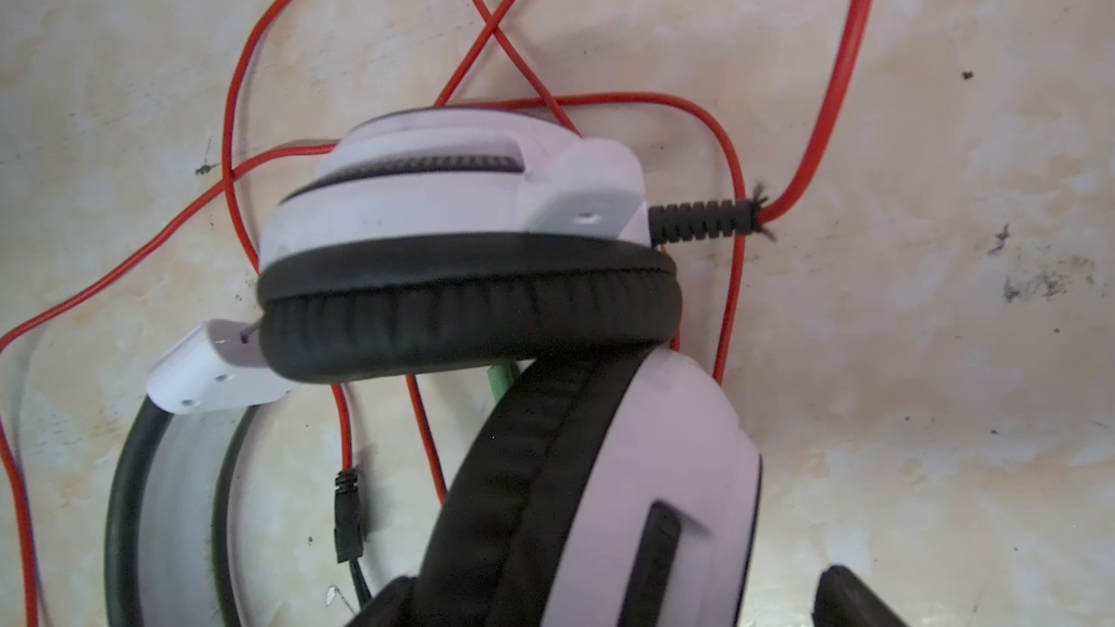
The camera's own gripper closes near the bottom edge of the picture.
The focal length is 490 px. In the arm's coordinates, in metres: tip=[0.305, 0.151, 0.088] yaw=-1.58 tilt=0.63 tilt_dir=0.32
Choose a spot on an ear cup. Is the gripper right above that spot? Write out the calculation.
Ear cup: pixel (519, 485)
Going straight down, the gripper lands at: (612, 596)
Offset right in the picture ~ -0.012 m
Offset up in the picture ~ 0.022 m
Picture right, in the arm's axes = (cos(yaw), sin(yaw)) = (cos(-1.58), sin(-1.58)) = (-0.009, -1.000)
Picture up, in the arm's axes = (-sin(yaw), cos(yaw)) = (1.000, -0.009)
Move = offset right * picture right + offset up * picture up = -0.012 * (-0.009, -1.000) + 0.022 * (1.000, -0.009) = (0.022, 0.012) m
Target = tip + move = (0.305, 0.151) + (0.022, 0.012) = (0.327, 0.163) m
Length of the move = sqrt(0.022**2 + 0.012**2) = 0.025 m
Lined up (within 0.02 m)? 0.025 >= 0.02, so no
